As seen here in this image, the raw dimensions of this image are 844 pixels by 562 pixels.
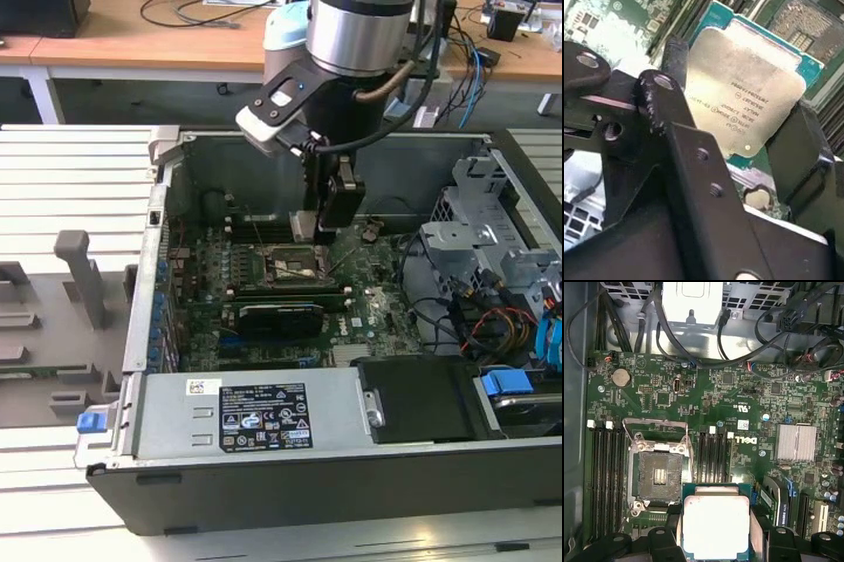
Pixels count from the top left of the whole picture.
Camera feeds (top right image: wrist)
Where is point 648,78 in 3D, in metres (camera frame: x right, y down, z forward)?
(-0.015, -0.016, 0.109)

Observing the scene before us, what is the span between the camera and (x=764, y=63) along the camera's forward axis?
0.452 ft

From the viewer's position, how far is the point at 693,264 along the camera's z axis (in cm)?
6.6

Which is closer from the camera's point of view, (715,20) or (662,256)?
(662,256)

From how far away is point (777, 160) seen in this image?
0.14 m

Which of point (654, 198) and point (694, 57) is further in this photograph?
point (694, 57)

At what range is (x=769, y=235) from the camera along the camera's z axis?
8.7 cm

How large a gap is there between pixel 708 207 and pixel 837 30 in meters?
0.22

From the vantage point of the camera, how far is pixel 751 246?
70 mm

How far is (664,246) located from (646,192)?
0.02 meters

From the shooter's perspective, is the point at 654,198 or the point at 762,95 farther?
the point at 762,95

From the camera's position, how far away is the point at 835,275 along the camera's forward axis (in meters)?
0.09

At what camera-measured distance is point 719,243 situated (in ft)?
0.22

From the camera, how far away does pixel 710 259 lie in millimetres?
64

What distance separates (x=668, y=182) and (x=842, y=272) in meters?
0.04

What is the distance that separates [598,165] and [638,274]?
28.1 centimetres

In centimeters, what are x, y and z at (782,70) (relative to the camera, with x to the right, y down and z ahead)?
(2.7, -2.4, 13.9)
